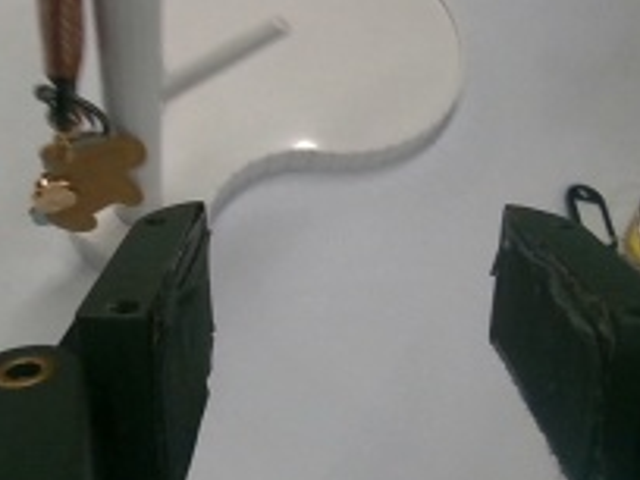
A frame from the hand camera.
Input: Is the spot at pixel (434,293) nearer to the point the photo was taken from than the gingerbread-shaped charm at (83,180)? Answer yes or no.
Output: No
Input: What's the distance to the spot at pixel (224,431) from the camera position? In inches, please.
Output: Around 10.3 inches
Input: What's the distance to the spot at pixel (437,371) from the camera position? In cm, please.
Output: Around 29.3 centimetres
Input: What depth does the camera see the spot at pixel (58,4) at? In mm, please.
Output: Around 171 millimetres
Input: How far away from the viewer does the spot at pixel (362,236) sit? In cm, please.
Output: Around 31.9 centimetres
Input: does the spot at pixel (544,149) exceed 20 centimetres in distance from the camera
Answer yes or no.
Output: Yes
